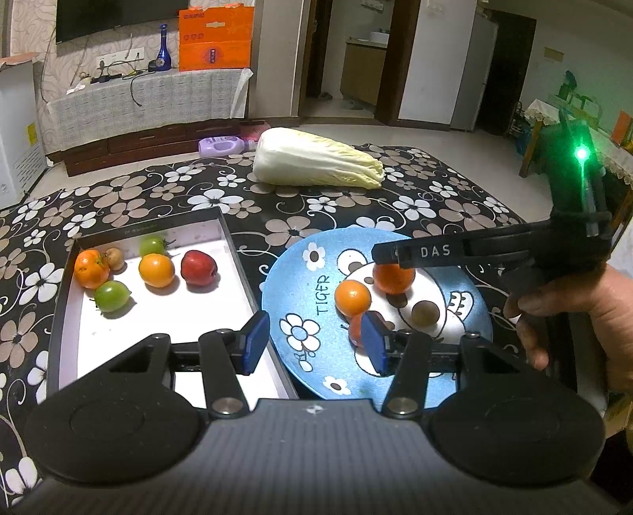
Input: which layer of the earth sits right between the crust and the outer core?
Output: the mantle
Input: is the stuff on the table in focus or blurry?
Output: the items on the table look fairly sharp and easy to make out.
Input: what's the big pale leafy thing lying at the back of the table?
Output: a napa cabbage
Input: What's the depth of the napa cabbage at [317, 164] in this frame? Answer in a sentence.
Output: In camera coordinates, the napa cabbage at [317, 164] has a depth of 0.414 m.
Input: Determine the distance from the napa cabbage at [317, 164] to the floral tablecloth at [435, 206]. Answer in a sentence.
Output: In the real scene, the napa cabbage at [317, 164] and the floral tablecloth at [435, 206] are separated by 0.206 m, point to point.
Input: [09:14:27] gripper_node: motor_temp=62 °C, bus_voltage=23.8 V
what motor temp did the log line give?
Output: the log line gave a motor temperature of 62 °C.
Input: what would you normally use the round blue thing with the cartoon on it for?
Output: it looks like a plate or tray, so it's normally used for holding or serving things like food.
